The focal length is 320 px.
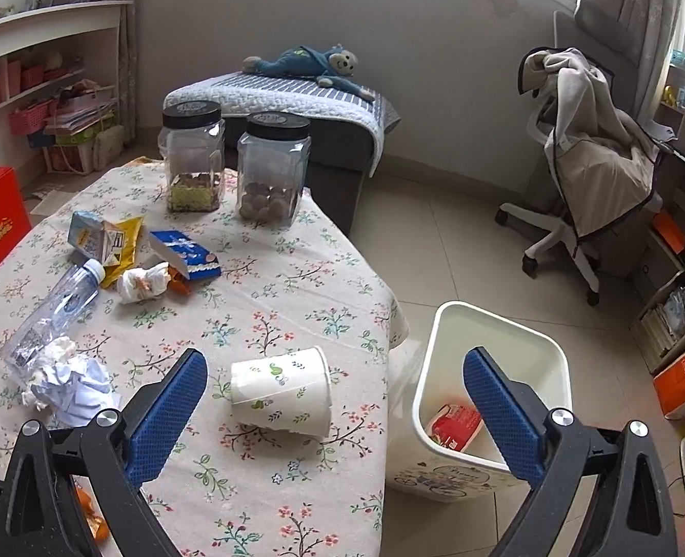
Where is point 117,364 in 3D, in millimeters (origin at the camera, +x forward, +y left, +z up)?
(257, 231, -92)

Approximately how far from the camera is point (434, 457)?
284mm

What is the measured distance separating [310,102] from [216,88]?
261mm

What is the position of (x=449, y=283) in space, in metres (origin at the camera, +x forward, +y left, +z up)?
(0.869, -0.305, -0.017)

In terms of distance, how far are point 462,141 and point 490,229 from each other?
40.4 centimetres

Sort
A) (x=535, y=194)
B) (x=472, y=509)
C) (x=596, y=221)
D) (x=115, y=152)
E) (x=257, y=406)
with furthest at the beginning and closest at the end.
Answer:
(x=535, y=194), (x=115, y=152), (x=596, y=221), (x=472, y=509), (x=257, y=406)

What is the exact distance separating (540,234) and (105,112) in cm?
195.1

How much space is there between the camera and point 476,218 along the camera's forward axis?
120.2 cm

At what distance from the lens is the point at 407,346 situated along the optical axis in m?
0.686

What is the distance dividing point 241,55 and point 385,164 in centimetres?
78.0

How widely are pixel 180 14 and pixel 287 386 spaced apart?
4.797 ft

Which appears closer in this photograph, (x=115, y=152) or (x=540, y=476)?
(x=540, y=476)

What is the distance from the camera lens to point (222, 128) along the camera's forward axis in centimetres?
41.5

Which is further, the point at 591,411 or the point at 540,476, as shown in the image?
the point at 591,411

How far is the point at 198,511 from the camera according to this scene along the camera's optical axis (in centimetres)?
18.4

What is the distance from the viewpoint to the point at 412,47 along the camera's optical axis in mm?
957

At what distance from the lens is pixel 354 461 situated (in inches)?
9.70

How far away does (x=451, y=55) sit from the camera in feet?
3.149

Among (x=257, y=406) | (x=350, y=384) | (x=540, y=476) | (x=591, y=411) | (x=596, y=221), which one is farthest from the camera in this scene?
(x=596, y=221)

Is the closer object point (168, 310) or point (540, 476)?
point (540, 476)

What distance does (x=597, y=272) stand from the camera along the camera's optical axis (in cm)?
112.6

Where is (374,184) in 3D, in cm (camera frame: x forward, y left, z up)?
(122.9, -12.9, 37.4)

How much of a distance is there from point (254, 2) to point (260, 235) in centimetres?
109.8
